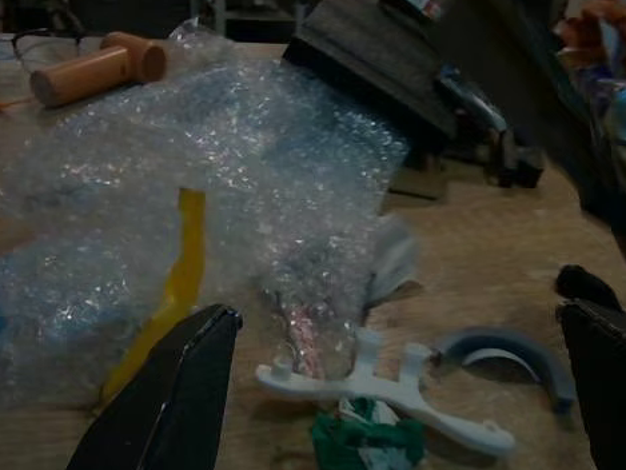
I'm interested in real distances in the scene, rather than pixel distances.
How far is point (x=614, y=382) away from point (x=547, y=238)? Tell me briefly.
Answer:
Around 30.2 centimeters.
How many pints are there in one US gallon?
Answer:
There are eight pints in one US gallon.
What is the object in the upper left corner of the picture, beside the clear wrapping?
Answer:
An orange-brown cylindrical object
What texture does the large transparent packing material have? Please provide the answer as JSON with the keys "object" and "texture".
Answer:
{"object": "transparent packing material", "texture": "bubbled and crinkled"}
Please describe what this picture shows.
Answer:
The picture shows a dimly lit, cluttered wooden surface with a large heap of clear bubble wrap, a yellow strip, a white plastic piece, a crumpled green scrap and a grey curved object, with dark gripper fingers at the lower edges.
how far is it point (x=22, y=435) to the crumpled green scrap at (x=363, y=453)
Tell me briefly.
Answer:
approx 12.4 centimeters
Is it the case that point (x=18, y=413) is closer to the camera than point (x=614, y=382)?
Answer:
nope
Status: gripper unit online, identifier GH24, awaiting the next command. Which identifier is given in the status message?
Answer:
GH24
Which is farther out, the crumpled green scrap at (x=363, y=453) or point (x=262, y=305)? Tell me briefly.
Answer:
Point (x=262, y=305) is more distant.
